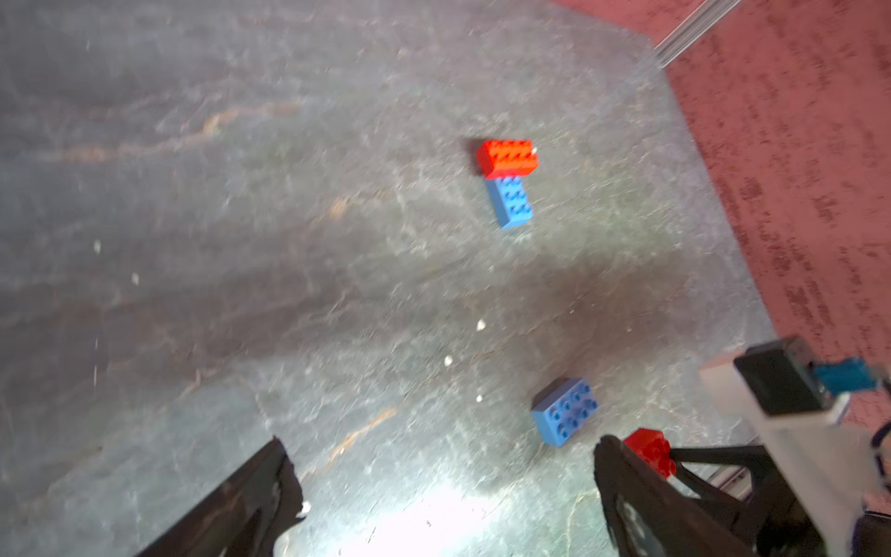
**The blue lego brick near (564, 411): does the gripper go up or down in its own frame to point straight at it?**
down

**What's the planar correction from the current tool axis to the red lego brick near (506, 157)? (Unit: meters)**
right by 0.068 m, up by 0.043 m

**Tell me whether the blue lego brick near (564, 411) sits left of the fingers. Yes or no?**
no

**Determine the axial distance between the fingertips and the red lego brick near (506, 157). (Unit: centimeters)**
~28.7 cm

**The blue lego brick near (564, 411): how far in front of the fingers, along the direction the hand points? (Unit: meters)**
~0.147 m

